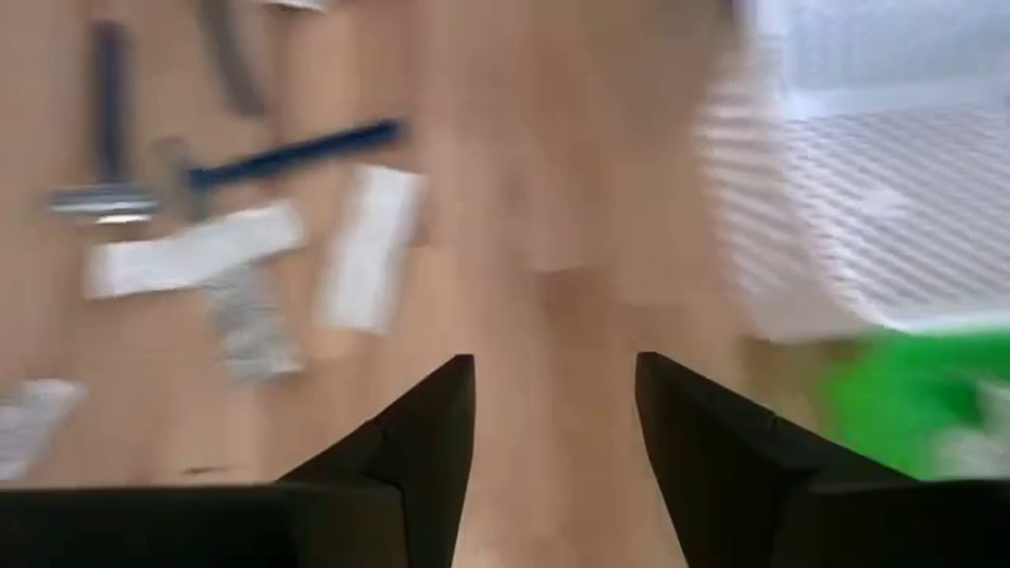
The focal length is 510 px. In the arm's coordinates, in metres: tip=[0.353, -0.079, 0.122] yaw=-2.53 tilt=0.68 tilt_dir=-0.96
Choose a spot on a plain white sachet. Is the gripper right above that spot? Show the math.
Plain white sachet: at (363, 270)
Going straight down, the gripper lands at: (536, 415)
Gap right in the picture ≈ -0.082 m
Gap up in the picture ≈ 0.066 m
Picture right, in the arm's axes = (cos(yaw), sin(yaw)) = (cos(-2.53), sin(-2.53)) = (-0.819, -0.574)
Picture up, in the arm's axes = (-sin(yaw), cos(yaw)) = (0.574, -0.819)
Move = gap right × picture right + gap up × picture up = -0.082 × (-0.819, -0.574) + 0.066 × (0.574, -0.819) = (0.105, -0.007) m
New position = tip + move = (0.353, -0.079) + (0.105, -0.007) = (0.458, -0.086) m
Length of the move = √(0.105² + (-0.007)²) = 0.105 m
Lined up (within 0.02 m)? 0.105 ≥ 0.02, so no
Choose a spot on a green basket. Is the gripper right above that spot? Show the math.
Green basket: at (903, 395)
Going straight down, the gripper lands at: (536, 415)
Gap right in the picture ≈ 0.172 m
Gap up in the picture ≈ 0.010 m
Picture right, in the arm's axes = (cos(yaw), sin(yaw)) = (cos(-2.53), sin(-2.53)) = (-0.819, -0.574)
Picture up, in the arm's axes = (-sin(yaw), cos(yaw)) = (0.574, -0.819)
Move = gap right × picture right + gap up × picture up = 0.172 × (-0.819, -0.574) + 0.010 × (0.574, -0.819) = (-0.135, -0.107) m
New position = tip + move = (0.353, -0.079) + (-0.135, -0.107) = (0.218, -0.186) m
Length of the move = √((-0.135)² + (-0.107)²) = 0.172 m
Lined up (within 0.02 m)? 0.172 ≥ 0.02, so no
